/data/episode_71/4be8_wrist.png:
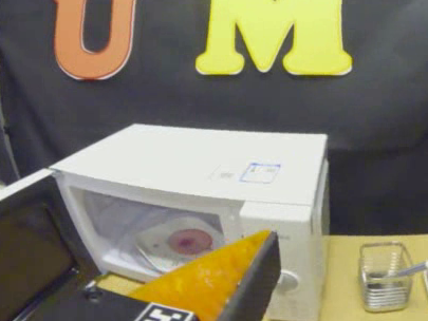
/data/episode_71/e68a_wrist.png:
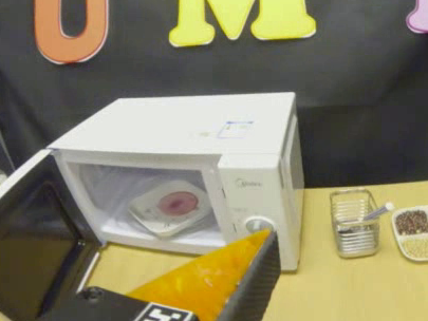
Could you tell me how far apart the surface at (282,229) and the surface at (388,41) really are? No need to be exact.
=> around 0.55m
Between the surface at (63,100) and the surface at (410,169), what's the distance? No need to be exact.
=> around 1.03m
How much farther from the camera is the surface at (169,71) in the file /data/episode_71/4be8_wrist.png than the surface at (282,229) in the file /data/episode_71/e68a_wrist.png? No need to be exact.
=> 0.29m
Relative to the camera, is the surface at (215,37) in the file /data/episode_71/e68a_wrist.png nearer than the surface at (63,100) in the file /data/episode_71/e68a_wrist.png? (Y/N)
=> Y
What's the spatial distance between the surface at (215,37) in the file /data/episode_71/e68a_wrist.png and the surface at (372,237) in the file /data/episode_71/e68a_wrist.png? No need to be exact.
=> around 0.61m
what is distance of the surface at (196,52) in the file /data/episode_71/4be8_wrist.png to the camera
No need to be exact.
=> around 0.73m
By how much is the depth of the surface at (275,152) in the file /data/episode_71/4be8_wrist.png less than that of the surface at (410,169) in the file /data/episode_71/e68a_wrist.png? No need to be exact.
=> 0.26m
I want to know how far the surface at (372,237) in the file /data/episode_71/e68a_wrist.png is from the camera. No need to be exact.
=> around 0.54m
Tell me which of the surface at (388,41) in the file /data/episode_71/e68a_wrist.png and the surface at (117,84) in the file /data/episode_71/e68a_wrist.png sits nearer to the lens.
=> the surface at (388,41) in the file /data/episode_71/e68a_wrist.png
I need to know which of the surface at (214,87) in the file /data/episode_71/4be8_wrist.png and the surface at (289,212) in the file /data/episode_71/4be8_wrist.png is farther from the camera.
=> the surface at (214,87) in the file /data/episode_71/4be8_wrist.png
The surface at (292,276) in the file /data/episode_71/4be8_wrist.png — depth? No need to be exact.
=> around 0.40m
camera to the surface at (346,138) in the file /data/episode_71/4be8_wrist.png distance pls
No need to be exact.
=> around 0.72m
